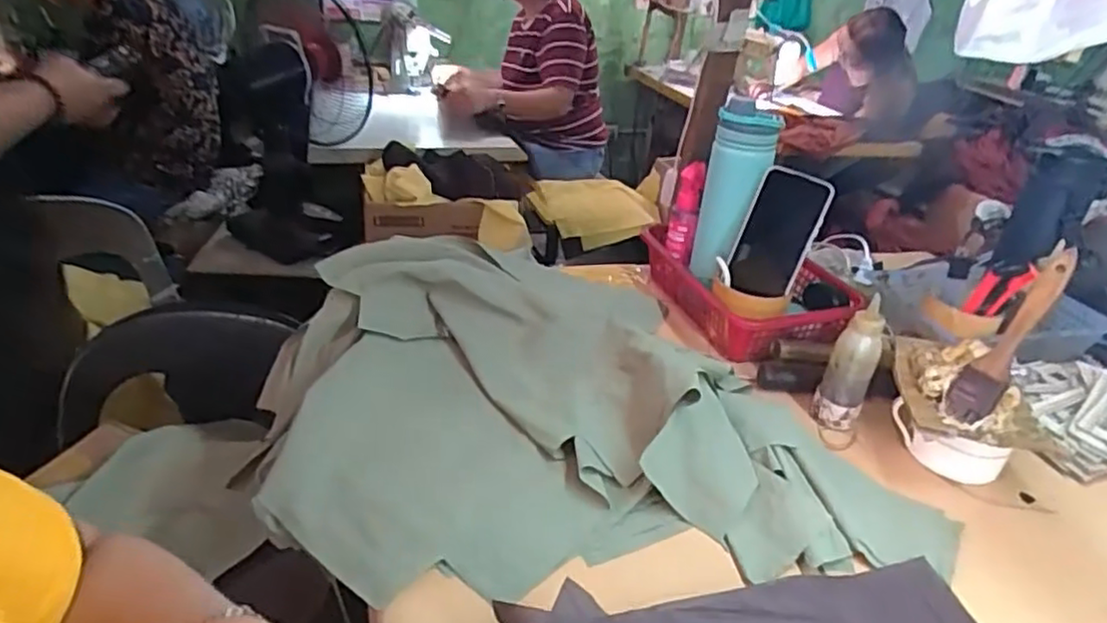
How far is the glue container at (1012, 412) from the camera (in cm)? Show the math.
Opposite edges: (897, 337), (1000, 473)
Actual span parallel to the image plane ~ 16.0 cm
Span in the image = sqrt((1000 - 897)**2 + (473 - 337)**2) = 171 px
Focal length ~ 670 px
Depth = focal length * actual span / span in the image = 670 * 16.0 / 171 = 62.7 cm
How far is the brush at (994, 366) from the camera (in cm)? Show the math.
Opposite edges: (1071, 248), (956, 420)
Actual span parallel to the image plane ~ 18.1 cm
Span in the image = sqrt((1071 - 956)**2 + (420 - 248)**2) = 207 px
Depth = focal length * actual span / span in the image = 670 * 18.1 / 207 = 58.6 cm
